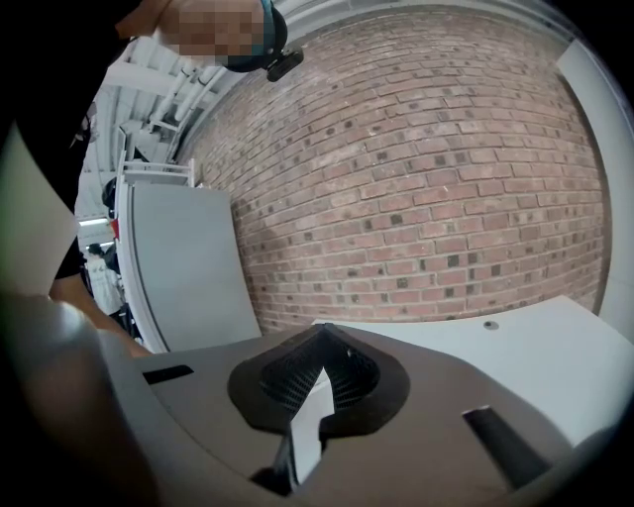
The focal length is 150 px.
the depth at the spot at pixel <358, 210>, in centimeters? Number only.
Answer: 53.7
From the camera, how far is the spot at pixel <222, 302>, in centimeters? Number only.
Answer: 64.7
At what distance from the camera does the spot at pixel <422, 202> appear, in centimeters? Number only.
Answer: 44.0
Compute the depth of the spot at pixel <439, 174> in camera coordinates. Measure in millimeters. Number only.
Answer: 397
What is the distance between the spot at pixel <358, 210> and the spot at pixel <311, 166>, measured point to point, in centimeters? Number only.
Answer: 27.7
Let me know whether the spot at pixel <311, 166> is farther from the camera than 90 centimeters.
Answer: No
